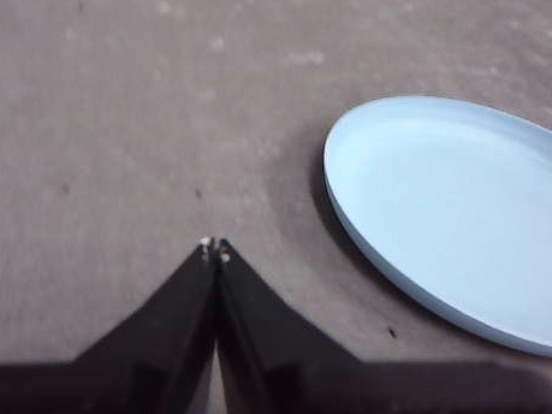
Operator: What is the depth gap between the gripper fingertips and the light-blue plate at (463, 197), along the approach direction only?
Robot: 21.0 cm
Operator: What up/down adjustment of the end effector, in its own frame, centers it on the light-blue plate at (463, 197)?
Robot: Down: 8.1 cm
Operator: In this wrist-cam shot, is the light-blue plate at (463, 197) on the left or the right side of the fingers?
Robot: Right
